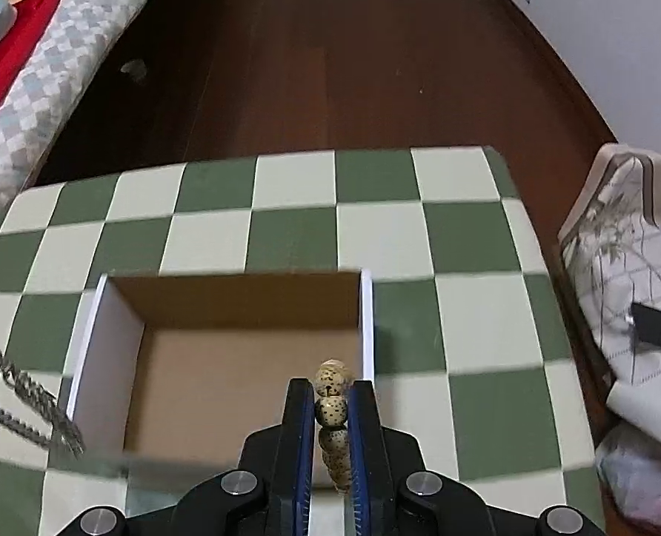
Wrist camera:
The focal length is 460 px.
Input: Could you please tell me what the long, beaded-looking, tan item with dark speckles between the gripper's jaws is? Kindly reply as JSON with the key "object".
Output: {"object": "a tan, dark-speckled item made of rounded segments, exact identity unclear"}
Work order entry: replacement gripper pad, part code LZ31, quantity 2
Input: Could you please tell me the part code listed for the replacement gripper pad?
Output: LZ31
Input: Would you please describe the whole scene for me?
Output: A black gripper with blue-lined jaws is reaching over a surface with a checkered pattern, holding a small speckled item near an open, empty box. Around the surface there is a dark reddish-brown floor, with patterned fabric at the upper left and a pale wall at the upper right.
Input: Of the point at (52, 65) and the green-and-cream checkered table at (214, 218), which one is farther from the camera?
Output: the point at (52, 65)
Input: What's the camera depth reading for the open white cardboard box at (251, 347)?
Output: 32.3 centimeters
